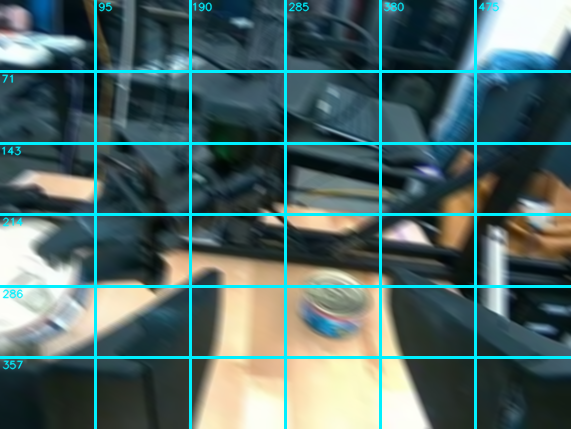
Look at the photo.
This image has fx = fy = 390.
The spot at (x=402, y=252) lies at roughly 2 ft from the camera.
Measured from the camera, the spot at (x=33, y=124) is 8 ft away.
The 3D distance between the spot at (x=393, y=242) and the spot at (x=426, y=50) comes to 10 ft.
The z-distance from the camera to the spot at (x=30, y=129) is 8 ft.
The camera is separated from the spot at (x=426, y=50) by 11 ft.
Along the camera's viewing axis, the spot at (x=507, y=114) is 4 ft out.
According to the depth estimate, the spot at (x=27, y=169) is 7 ft from the camera.
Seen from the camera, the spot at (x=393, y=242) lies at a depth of 2 ft.
